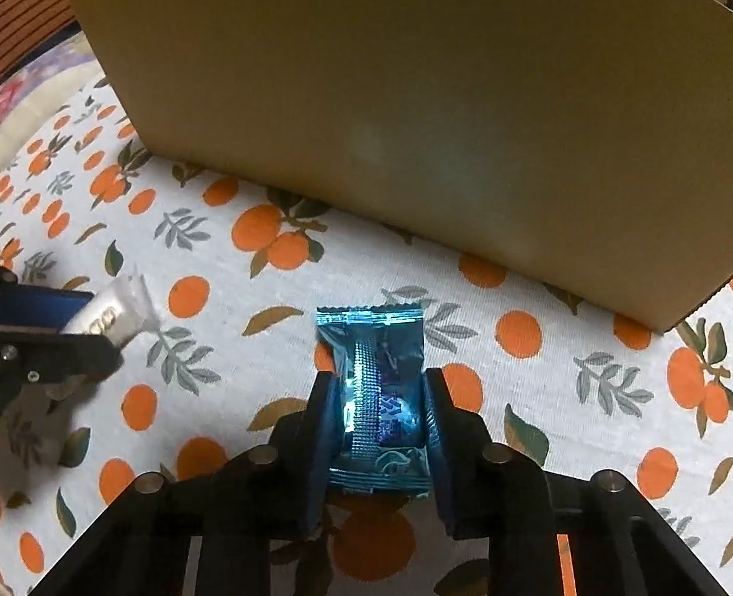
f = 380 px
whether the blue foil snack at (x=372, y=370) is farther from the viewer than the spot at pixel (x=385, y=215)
No.
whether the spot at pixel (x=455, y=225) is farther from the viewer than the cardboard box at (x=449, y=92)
Yes.
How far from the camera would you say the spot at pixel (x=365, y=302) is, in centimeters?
It's about 14.6 centimeters away.
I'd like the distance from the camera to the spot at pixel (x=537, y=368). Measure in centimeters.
Its depth is about 12.8 centimeters.
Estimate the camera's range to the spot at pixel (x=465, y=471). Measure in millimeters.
The camera is 77 millimeters from the spot at pixel (x=465, y=471).
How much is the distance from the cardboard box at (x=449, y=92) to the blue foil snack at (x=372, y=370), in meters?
My estimate is 0.086 meters.
